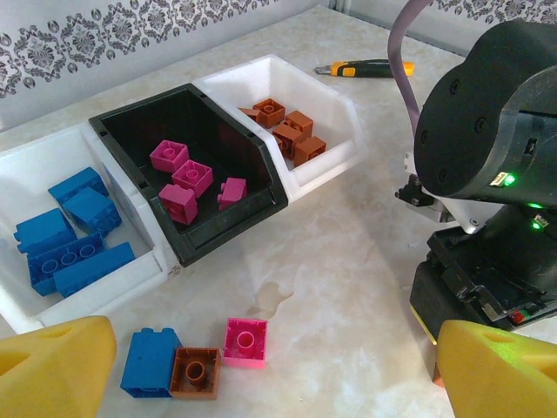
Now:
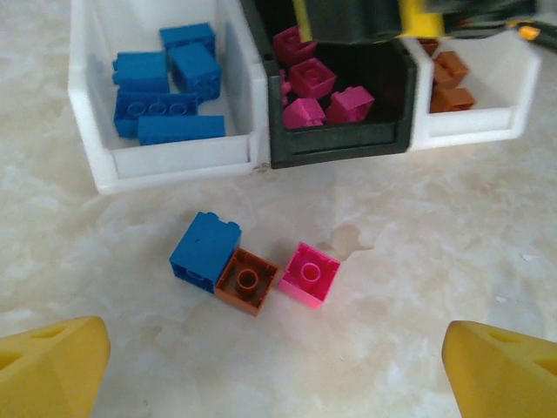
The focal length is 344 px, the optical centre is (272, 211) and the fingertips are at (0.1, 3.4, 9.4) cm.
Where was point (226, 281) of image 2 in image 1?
[179, 381]
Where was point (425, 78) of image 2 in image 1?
[273, 149]
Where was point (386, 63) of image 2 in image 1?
[242, 146]
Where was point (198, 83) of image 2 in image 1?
[98, 221]
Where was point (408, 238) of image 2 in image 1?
[318, 272]
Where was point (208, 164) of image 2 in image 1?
[129, 287]
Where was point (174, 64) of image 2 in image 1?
[71, 213]
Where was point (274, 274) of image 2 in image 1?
[216, 356]
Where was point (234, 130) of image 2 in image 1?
[144, 245]
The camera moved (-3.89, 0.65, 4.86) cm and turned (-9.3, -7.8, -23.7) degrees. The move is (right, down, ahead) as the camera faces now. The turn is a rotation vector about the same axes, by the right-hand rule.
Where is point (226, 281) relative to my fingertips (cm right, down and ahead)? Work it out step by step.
In image 1: (179, 381)
Lens distortion: small
Corrected for the turn = (179, 381) rotated by (9.3, 7.8, 23.7) degrees = (186, 276)
Parallax in x = 186 - 226 = -40 px
Pixels from centre = 186 - 272 = -86 px
Depth = (focal length × move right - pixels from centre × move ahead) / parallax = (344 × (-3.89) - (-86) × 4.86) / (-40) = (-1338.16 - (-417.96)) / (-40) = -920.2 / (-40) = 23.0 cm
Right of the camera = (x - centre x) × depth / focal length = (226 - 272) × 23.0 / 344 = -3.1 cm
Down from the camera = (y - centre y) × depth / focal length = (281 - 211) × 23.0 / 344 = 4.7 cm
From the fingertips = (right, down, depth) - fingertips = (-3.1, 4.7, 23.0) - (0.1, 3.4, 9.4) = (-3.2, 1.3, 13.6) cm
Between the fingers? no
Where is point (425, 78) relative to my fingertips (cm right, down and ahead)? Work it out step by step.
In image 1: (273, 149)
Lens distortion: small
Corrected for the turn = (273, 149) rotated by (9.3, 7.8, 23.7) degrees = (358, 105)
Parallax in x = 358 - 425 = -67 px
Pixels from centre = 358 - 272 = 86 px
Depth = (focal length × move right - pixels from centre × move ahead) / parallax = (344 × (-3.89) - 86 × 4.86) / (-67) = (-1338.16 - 417.96) / (-67) = -1756.12 / (-67) = 26.2 cm
Right of the camera ≈ 11.8 cm
Down from the camera ≈ -10.3 cm
From the fingertips = (right, down, depth) - fingertips = (11.8, -10.3, 26.2) - (0.1, 3.4, 9.4) = (11.7, -13.7, 16.8) cm
Between the fingers? no
